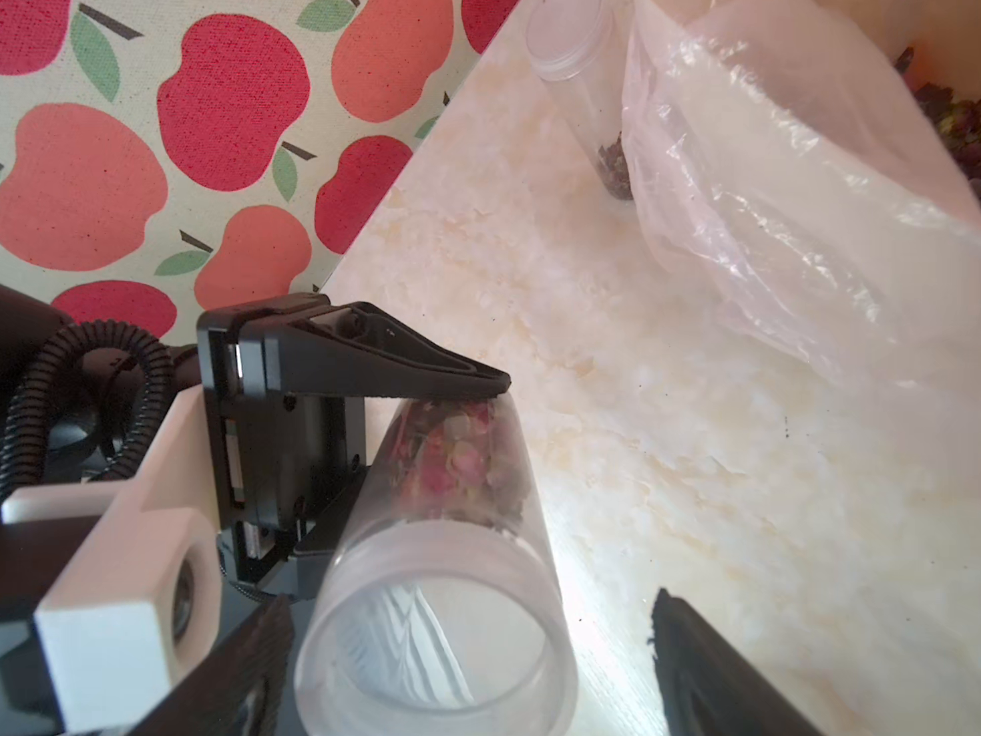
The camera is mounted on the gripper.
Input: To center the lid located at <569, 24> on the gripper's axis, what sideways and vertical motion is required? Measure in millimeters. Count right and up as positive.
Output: (60, 143)
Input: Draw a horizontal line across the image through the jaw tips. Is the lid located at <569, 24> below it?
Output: no
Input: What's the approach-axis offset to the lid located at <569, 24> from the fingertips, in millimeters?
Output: 279
